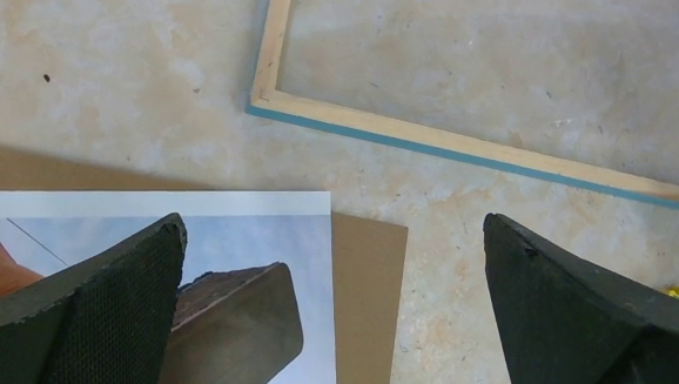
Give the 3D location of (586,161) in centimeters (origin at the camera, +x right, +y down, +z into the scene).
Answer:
(20.7, -2.6, 42.5)

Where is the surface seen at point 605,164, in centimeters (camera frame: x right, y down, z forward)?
(22.6, -2.3, 43.0)

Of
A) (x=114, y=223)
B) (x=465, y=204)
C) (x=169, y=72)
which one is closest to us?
(x=114, y=223)

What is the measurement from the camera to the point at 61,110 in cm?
31.7

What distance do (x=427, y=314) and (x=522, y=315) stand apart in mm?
255

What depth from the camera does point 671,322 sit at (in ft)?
0.24

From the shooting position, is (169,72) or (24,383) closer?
(24,383)

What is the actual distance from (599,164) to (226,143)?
309 mm

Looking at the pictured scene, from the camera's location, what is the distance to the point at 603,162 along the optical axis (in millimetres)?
430

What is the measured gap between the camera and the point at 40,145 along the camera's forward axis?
0.31 metres

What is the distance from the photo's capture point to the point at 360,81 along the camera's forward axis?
1.237 ft

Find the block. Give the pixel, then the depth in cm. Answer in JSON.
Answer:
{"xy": [228, 350], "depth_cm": 32.3}

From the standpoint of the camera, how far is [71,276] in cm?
9.8

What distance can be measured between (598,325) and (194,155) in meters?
0.29

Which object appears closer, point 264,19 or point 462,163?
point 264,19

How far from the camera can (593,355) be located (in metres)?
0.09

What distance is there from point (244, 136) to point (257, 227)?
0.207 ft

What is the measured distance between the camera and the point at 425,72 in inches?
15.52
